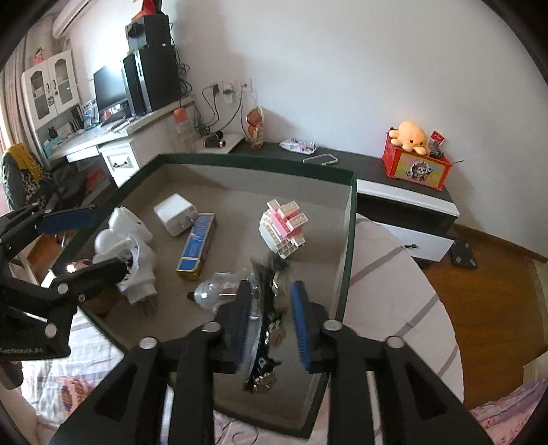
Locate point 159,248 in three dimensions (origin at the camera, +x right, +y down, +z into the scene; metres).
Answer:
(-0.123, 0.016, 0.212)

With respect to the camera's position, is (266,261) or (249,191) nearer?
(266,261)

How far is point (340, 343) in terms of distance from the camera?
6.5cm

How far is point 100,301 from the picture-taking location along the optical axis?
146mm

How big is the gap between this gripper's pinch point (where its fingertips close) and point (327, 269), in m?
0.08

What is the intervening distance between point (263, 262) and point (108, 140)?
1.02 meters

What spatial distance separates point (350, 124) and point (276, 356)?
108.8 cm

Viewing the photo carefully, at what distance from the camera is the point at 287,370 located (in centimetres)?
12.8

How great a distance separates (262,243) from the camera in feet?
0.69

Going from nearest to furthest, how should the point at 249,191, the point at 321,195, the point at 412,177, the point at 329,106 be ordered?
the point at 321,195 → the point at 249,191 → the point at 412,177 → the point at 329,106

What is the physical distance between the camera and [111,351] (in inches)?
5.30

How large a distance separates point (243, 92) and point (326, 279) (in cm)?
111.1

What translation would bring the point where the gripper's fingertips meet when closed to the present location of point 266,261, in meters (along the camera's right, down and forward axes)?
(-0.003, -0.012, 0.066)

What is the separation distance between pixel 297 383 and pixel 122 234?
0.688ft

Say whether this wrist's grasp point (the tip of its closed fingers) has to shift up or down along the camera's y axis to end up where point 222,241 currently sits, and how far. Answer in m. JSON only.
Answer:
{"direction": "up", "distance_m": 0.030}

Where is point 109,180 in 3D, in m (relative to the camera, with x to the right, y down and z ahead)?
(-1.755, -0.594, 1.780)

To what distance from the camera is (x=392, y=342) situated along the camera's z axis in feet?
0.20

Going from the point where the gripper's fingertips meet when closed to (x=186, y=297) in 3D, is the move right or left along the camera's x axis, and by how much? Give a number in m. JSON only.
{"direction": "left", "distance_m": 0.075}

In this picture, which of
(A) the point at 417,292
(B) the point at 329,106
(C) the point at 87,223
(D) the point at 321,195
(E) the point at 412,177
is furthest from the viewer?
(B) the point at 329,106

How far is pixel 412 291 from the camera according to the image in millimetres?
161

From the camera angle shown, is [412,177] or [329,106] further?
[329,106]

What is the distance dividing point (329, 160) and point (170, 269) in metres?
0.92

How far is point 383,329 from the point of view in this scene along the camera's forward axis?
5.61 inches

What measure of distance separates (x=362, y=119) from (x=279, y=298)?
1.07m

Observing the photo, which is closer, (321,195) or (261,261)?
(261,261)

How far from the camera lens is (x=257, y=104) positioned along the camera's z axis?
972mm

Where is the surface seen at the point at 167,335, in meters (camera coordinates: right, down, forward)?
(-0.085, 0.085, 0.148)
